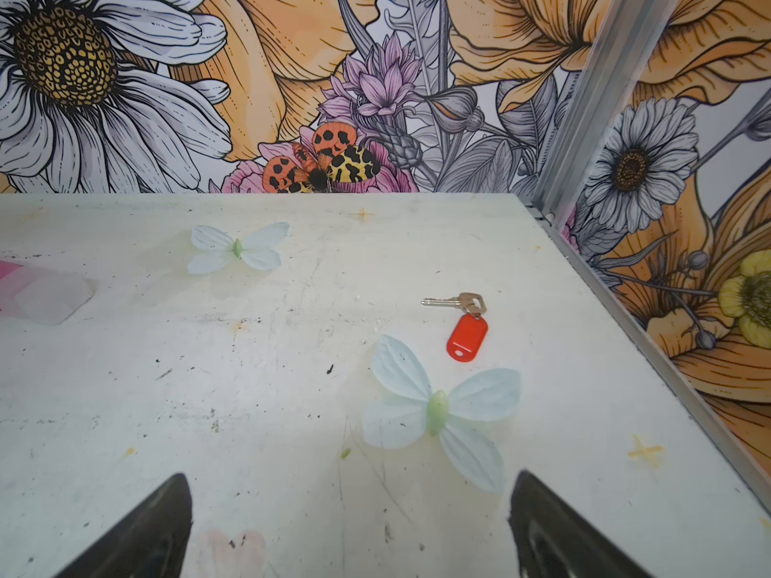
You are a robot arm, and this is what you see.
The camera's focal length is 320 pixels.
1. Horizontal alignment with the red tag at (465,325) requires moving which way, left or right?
Right.
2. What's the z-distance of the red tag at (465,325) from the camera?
Approx. 25.7 centimetres.
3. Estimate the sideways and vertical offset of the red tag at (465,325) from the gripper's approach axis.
Right 8.9 centimetres, down 4.3 centimetres.
